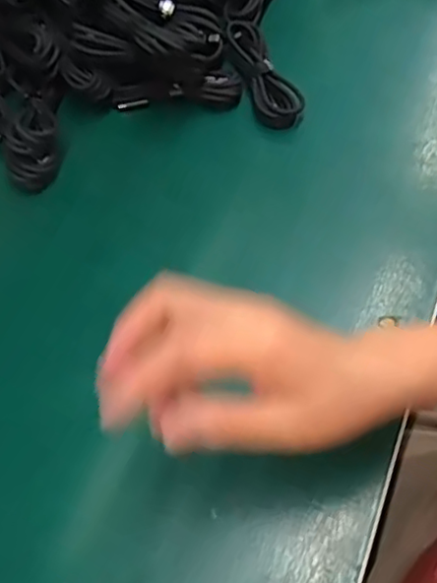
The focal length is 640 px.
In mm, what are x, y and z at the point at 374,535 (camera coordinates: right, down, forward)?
(93, 145, 370)

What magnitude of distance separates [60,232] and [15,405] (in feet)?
0.46

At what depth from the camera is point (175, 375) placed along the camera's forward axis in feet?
0.95

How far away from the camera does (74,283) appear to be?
1.706 feet

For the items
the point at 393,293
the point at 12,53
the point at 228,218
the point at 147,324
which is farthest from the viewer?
the point at 12,53

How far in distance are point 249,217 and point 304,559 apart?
0.829 ft

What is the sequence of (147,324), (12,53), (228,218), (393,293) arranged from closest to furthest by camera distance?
(147,324) < (393,293) < (228,218) < (12,53)

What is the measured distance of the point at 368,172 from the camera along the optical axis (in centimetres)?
51.6

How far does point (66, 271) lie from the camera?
0.52 meters

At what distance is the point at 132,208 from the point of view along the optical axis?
508mm

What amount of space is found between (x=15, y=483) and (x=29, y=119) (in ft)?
0.94

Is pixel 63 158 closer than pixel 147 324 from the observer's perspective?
No

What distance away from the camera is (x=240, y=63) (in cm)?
57.4

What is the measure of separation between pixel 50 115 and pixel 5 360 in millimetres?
198

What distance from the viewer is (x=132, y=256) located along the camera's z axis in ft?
1.68

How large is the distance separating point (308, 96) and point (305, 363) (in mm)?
319

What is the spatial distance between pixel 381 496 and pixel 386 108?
1.088 feet

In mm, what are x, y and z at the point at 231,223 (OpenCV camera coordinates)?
(11, -52, 495)

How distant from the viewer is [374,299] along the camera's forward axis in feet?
1.47

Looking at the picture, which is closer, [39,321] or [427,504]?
[427,504]

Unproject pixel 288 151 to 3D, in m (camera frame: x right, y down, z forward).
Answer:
(0.057, -0.112, 0.525)

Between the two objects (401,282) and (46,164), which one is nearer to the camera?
(401,282)

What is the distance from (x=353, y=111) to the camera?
54.6cm
